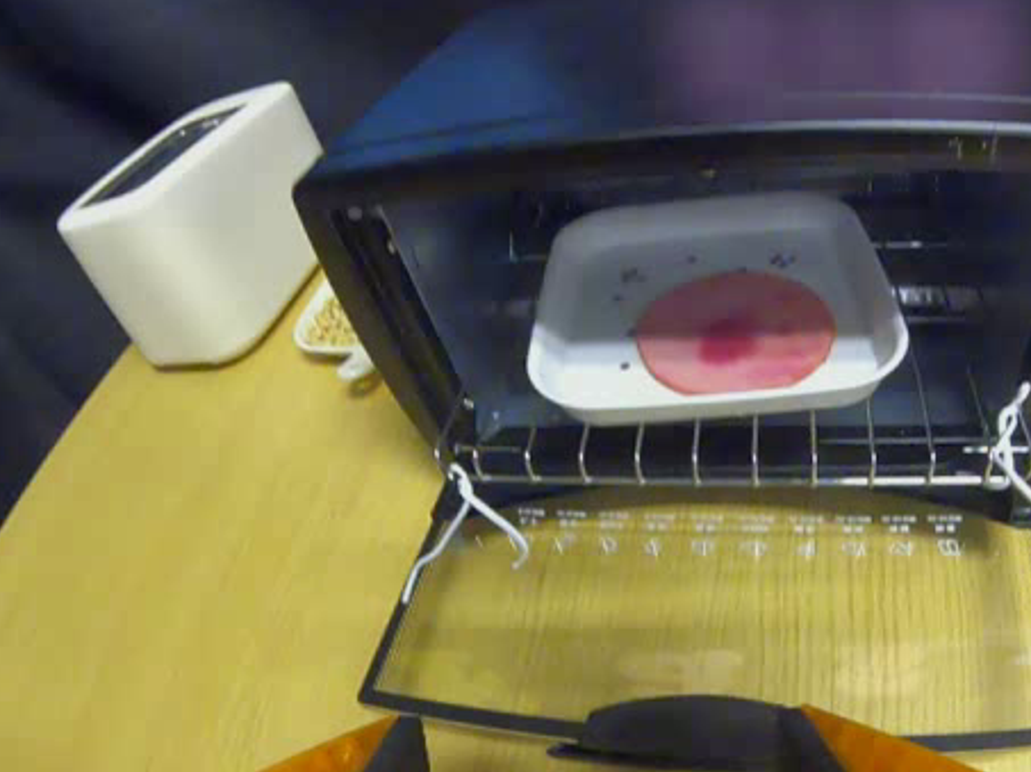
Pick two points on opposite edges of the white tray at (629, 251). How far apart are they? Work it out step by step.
True size ≈ 14.8 cm
Opposite edges: (534, 321), (893, 293)
Apparent size = √((893 - 534)² + (321 - 293)²) = 360 px
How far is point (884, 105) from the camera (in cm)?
18.6
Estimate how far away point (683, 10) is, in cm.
28.8
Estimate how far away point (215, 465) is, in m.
0.42
